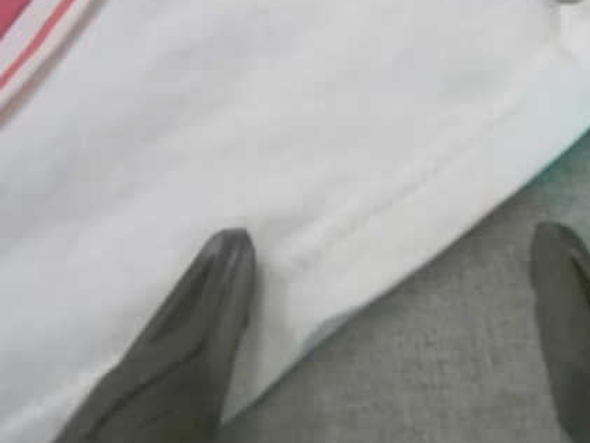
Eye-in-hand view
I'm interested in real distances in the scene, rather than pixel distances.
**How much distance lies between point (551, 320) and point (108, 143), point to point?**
Around 83 millimeters.

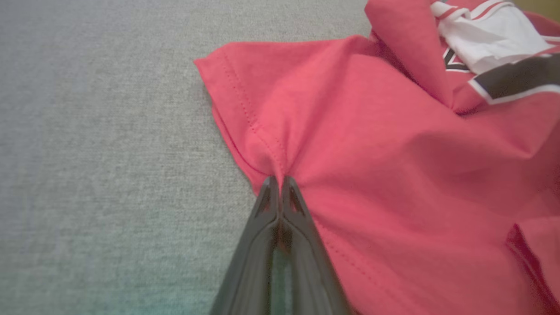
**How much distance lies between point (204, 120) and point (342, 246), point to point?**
Around 86 millimeters.

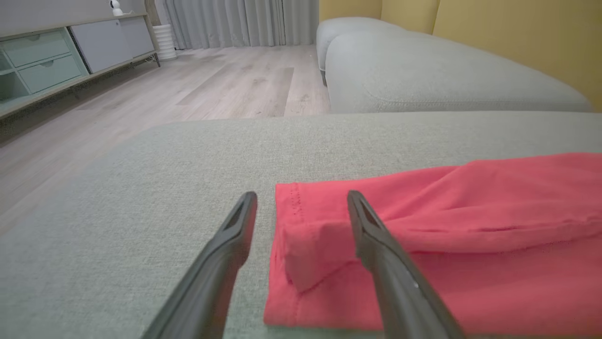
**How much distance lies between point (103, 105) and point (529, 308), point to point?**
Around 2130 millimeters.

